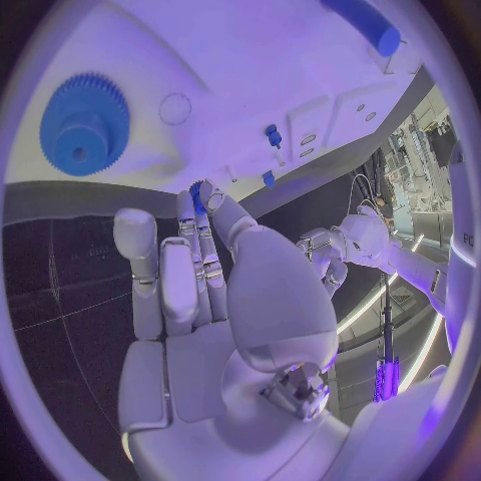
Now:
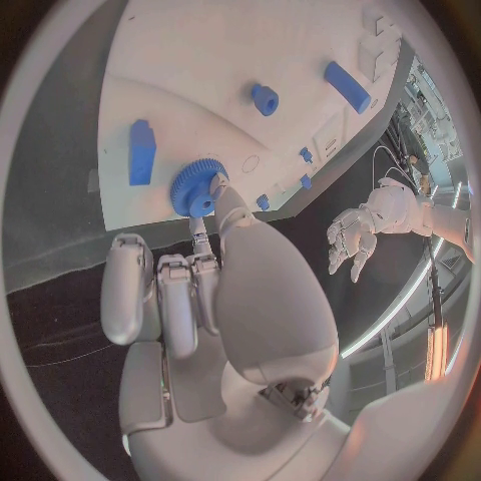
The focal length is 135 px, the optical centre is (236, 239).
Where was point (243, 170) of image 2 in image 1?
[165, 119]
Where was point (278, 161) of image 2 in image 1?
[229, 128]
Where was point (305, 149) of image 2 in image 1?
[273, 128]
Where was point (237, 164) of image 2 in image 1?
[155, 104]
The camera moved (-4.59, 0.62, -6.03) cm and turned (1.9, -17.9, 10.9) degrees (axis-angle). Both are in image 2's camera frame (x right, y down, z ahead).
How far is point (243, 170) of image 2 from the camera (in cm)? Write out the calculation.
Same point in image 1: (165, 119)
Lens distortion: too large to triangulate
Depth by eye ~ 15.4 cm
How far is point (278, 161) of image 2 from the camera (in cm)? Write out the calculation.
Same point in image 1: (229, 128)
Lens distortion: too large to triangulate
Depth by eye ~ 17.6 cm
